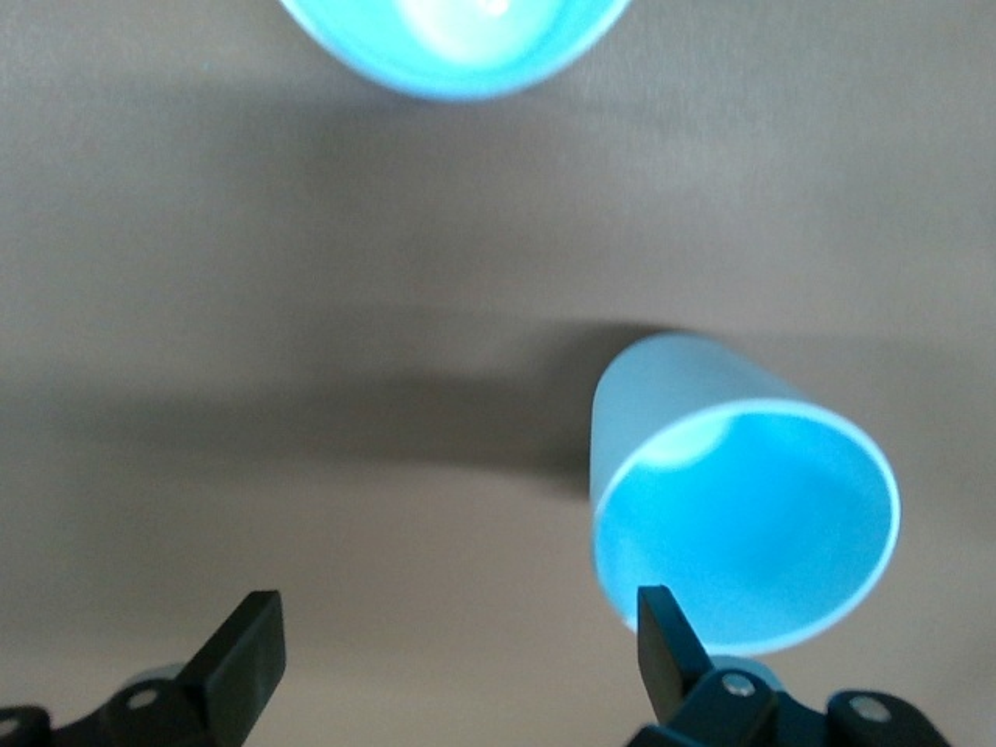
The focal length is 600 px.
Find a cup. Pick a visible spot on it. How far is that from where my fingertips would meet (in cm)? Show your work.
Where the fingertips would meet: pixel (462, 595), depth ≈ 16.4 cm
Cup: pixel (744, 498), depth ≈ 20.7 cm
Ahead = object depth − fingertip depth = 20.7 − 16.4 = 4.3 cm
Right of the fingertips ≈ 9.4 cm
Down from the fingertips ≈ -1.7 cm
Distance = √(ahead² + right² + down²) = √(4.3² + 9.4² + (-1.7)²) = 10.5 cm
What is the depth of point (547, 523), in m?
0.249
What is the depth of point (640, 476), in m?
0.228
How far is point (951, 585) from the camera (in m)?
0.254
